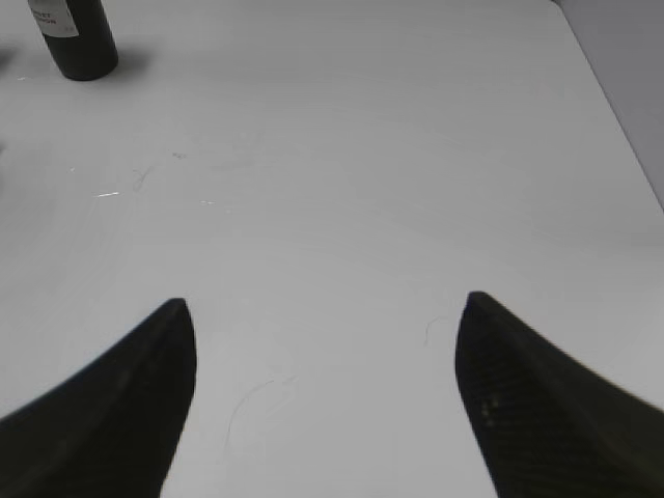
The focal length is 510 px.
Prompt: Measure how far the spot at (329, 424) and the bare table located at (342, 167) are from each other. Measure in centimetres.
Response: About 21.4 centimetres, straight-line.

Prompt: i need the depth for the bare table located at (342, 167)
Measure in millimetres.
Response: It's about 436 millimetres away.

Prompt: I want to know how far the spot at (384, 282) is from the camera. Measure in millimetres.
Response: Somewhere near 369 millimetres.

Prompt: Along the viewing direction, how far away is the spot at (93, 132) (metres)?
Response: Looks like 0.455 metres.

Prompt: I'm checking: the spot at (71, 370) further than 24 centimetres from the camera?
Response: yes

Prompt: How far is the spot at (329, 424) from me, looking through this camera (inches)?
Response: Around 12.1 inches.

